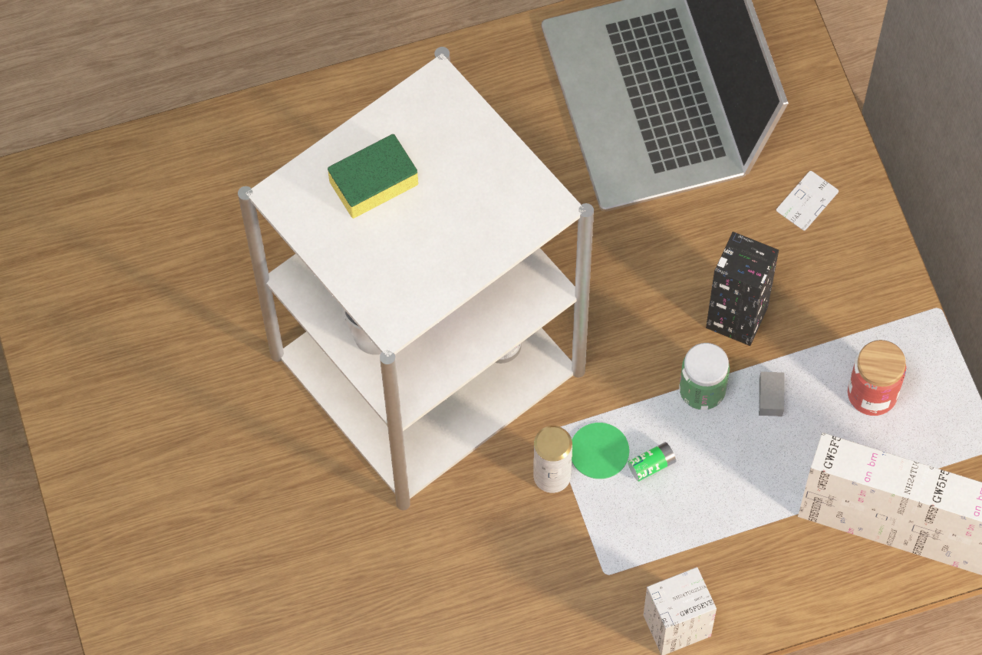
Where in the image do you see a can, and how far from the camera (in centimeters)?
(552, 459), 395.5 centimeters

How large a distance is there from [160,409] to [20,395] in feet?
0.675

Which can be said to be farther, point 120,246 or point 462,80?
point 120,246

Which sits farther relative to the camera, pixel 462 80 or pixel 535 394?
pixel 535 394

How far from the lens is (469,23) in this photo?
205.55 inches

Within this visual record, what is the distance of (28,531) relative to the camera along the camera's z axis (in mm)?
4835

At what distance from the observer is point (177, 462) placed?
4.100 m

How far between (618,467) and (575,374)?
0.154m

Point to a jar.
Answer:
(877, 377)

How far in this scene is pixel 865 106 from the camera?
5.090 meters

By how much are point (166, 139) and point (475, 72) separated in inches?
18.83

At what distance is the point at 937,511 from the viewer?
3865 mm

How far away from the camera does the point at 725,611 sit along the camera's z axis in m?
4.003

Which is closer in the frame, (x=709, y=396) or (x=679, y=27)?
(x=709, y=396)

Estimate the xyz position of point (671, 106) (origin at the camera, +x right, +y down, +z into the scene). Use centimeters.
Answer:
(27.2, -33.2, 431.0)

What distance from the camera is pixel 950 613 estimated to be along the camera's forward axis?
15.622 feet

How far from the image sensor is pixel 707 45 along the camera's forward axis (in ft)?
14.174

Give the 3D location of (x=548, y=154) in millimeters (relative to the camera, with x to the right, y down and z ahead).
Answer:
(87, -259, 4293)

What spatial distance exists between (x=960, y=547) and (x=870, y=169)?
636mm
